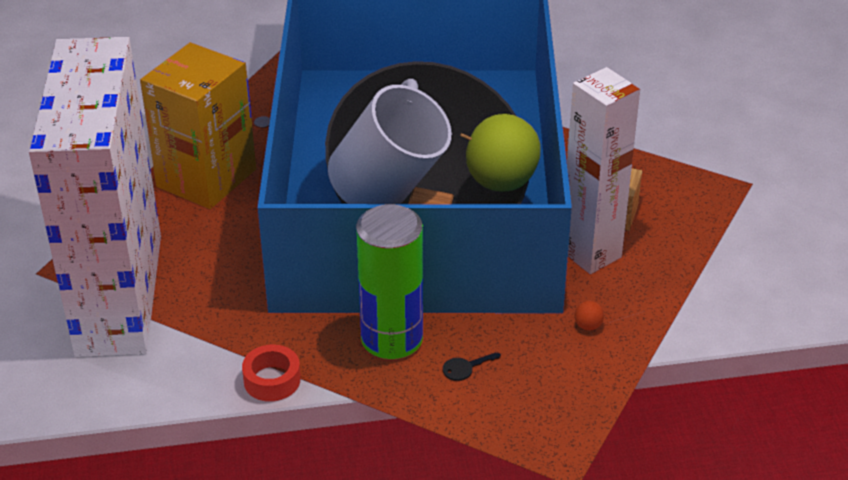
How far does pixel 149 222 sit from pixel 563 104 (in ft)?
1.54

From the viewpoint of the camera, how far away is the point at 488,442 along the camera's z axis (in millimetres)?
1173

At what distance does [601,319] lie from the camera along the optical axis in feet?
4.13

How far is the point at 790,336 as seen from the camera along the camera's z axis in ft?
4.15

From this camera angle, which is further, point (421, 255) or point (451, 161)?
point (451, 161)

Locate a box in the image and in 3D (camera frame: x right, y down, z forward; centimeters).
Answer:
(199, 124), at (-20.5, -10.5, 133.1)

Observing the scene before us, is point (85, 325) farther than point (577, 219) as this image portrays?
No

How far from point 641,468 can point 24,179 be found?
106.1cm

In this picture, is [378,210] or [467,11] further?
[467,11]

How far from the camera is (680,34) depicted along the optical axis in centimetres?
162.9

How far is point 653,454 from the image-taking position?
7.024 feet

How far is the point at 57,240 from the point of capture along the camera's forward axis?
45.73 inches

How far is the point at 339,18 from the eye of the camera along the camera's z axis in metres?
1.53

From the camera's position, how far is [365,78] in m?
1.34

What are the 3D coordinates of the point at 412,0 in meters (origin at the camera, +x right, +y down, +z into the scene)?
(-0.012, -0.248, 1.514)

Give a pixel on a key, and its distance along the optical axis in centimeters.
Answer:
(464, 366), 123.3 centimeters

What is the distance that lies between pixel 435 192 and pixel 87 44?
324mm

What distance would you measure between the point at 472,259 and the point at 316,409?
0.18 meters

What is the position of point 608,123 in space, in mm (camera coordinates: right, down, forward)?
(154, -97, 1218)
